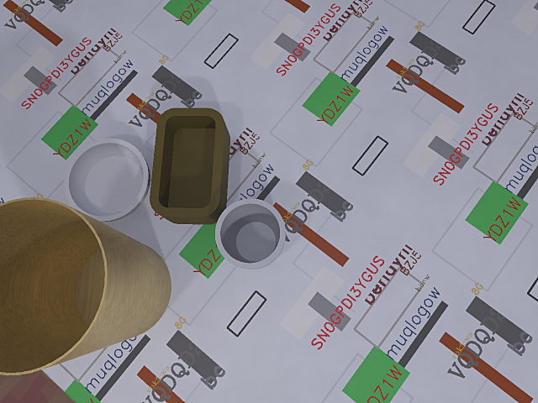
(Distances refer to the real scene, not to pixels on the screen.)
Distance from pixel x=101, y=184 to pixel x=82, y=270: 3 in
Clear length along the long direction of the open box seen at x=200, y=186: 3 in
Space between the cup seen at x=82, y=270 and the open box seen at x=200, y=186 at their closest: 1 in
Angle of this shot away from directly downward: 13 degrees
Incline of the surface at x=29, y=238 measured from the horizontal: 88 degrees
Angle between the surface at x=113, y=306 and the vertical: 2 degrees
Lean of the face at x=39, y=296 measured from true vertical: 2 degrees
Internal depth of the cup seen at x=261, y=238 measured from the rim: 2 in
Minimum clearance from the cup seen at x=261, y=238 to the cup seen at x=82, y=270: 2 in
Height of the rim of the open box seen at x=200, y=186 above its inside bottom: 1 in
